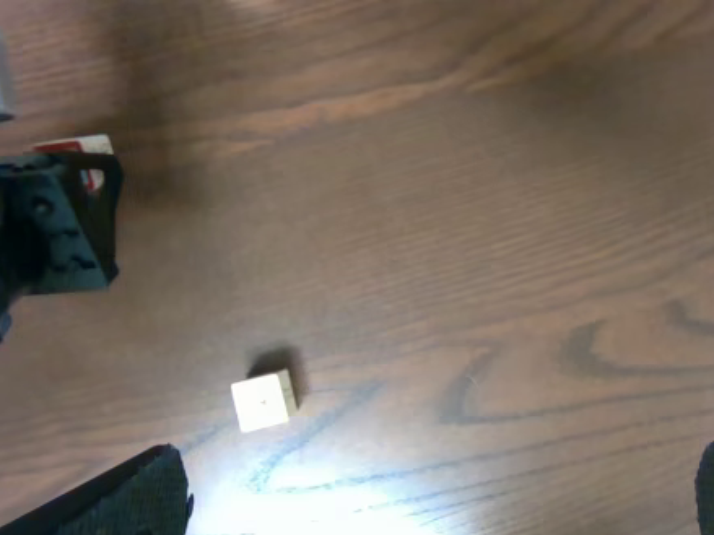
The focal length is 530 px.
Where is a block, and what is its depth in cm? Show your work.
Position in the image: (264, 395)
Opposite edges: (258, 378), (270, 425)
Span in pixels = √((270 - 258)² + (425 - 378)²) = 49 px
Real span ≈ 3.0 cm
Distance = focal length × real span / span in pixels = 530 × 3.0 / 49 = 32.4 cm
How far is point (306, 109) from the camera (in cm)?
36.6
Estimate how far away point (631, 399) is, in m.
0.365
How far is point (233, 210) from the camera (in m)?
0.362
